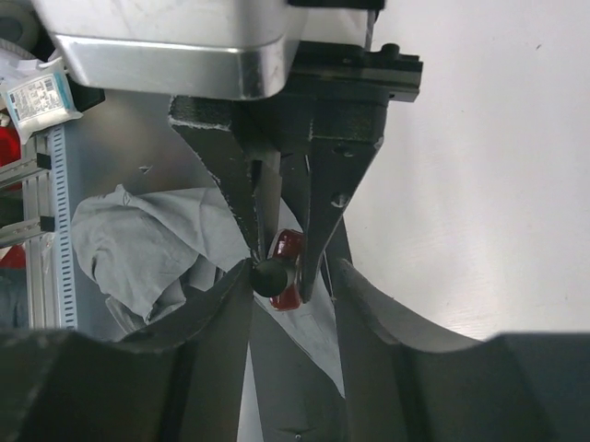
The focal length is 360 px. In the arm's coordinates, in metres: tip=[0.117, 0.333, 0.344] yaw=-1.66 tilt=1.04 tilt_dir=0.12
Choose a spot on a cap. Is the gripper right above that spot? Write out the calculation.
Cap: at (268, 276)
Spot straight below the gripper: (292, 268)
Gap right in the image ≈ -0.007 m
Gap up in the image ≈ -0.003 m
Image right, in the arm's axes = (cos(yaw), sin(yaw)) = (cos(-1.66), sin(-1.66)) = (-0.089, -0.996)
Image up, in the arm's axes = (-sin(yaw), cos(yaw)) = (0.996, -0.089)
Move = gap right · image right + gap up · image up = -0.007 · (-0.089, -0.996) + (-0.003) · (0.996, -0.089) = (-0.002, 0.007) m
Target = tip + move = (0.117, 0.333) + (-0.002, 0.007) = (0.115, 0.340) m
Distance to move = √((-0.002)² + 0.007²) = 0.007 m
Lined up (within 0.02 m)? 0.007 < 0.02, so yes
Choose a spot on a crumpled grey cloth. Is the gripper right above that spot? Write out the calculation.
Crumpled grey cloth: at (138, 250)
Spot straight below the gripper: (292, 268)
Gap right in the image ≈ -0.300 m
Gap up in the image ≈ 0.025 m
Image right, in the arm's axes = (cos(yaw), sin(yaw)) = (cos(-1.66), sin(-1.66)) = (-0.089, -0.996)
Image up, in the arm's axes = (-sin(yaw), cos(yaw)) = (0.996, -0.089)
Move = gap right · image right + gap up · image up = -0.300 · (-0.089, -0.996) + 0.025 · (0.996, -0.089) = (0.052, 0.297) m
Target = tip + move = (0.117, 0.333) + (0.052, 0.297) = (0.169, 0.630) m
Distance to move = √(0.052² + 0.297²) = 0.302 m
Lined up (within 0.02 m)? 0.302 ≥ 0.02, so no
